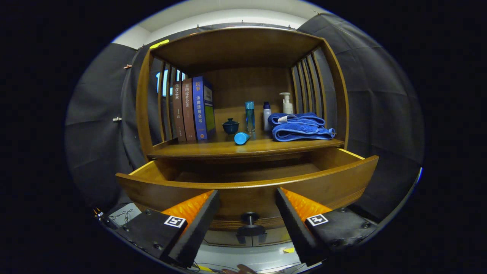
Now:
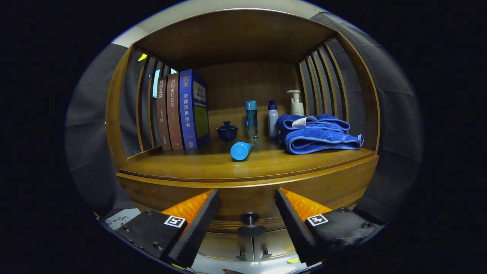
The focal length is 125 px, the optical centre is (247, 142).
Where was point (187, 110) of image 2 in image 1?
[200, 109]
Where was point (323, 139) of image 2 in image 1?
[299, 131]
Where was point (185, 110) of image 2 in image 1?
[198, 109]
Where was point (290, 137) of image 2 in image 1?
[275, 129]
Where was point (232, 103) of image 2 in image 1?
[234, 103]
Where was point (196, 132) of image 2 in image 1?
[206, 126]
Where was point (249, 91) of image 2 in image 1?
[248, 93]
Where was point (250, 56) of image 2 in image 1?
[250, 63]
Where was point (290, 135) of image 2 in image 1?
[276, 128]
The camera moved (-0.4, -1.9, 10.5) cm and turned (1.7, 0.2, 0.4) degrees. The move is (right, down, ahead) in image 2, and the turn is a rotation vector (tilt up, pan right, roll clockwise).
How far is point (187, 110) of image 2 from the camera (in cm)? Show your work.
Match in image 1: (200, 109)
Lens distortion: too large to triangulate
Depth ≈ 31.9 cm
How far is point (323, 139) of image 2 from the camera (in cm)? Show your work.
Match in image 1: (299, 131)
Lens distortion: too large to triangulate
Depth ≈ 21.3 cm
